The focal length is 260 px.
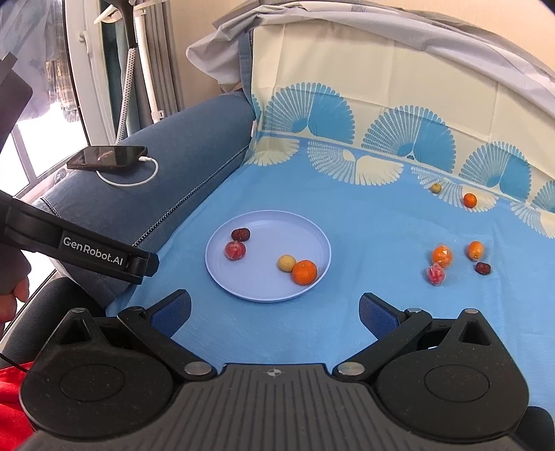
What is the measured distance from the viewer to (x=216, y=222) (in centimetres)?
49.5

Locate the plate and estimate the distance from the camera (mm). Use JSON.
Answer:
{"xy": [243, 290], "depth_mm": 375}

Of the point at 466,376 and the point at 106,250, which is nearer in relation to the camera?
the point at 466,376

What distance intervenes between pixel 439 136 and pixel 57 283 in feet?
2.987

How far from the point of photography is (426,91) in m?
0.527

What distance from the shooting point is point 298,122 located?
2.277ft

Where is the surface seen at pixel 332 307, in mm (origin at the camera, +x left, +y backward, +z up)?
(-80, -351, -106)

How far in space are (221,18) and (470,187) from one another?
0.892 metres

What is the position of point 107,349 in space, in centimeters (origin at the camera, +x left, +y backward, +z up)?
(4.8, -5.7, -3.3)

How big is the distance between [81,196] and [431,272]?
22.50 inches

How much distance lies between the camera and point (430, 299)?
1.133 ft

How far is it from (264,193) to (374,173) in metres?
0.294

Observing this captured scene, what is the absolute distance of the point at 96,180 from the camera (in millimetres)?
342

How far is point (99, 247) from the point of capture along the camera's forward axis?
0.119 m

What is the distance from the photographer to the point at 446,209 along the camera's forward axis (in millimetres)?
512

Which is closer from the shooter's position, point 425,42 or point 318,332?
point 318,332

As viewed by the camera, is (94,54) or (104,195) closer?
(104,195)

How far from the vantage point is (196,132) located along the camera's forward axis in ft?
1.733
